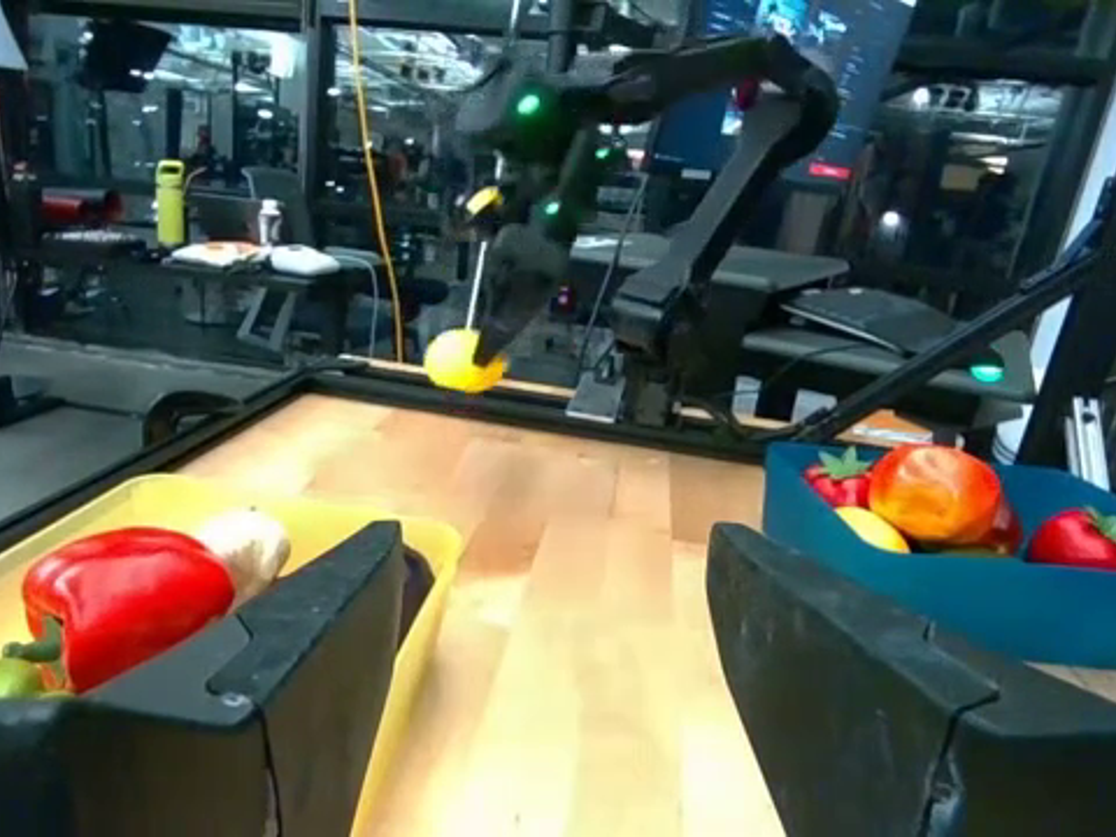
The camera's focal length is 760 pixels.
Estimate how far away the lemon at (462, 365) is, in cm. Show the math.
Real size ≈ 5.8 cm
Edges: (435, 338), (486, 389)
Size in the image = sqrt((486 - 435)^2 + (389 - 338)^2) = 72 px
Depth = focal length * real size / size in the image = 760 * 5.8 / 72 = 61.2 cm
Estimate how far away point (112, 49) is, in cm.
330.9
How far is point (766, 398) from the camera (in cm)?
105.4
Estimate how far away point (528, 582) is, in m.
0.48
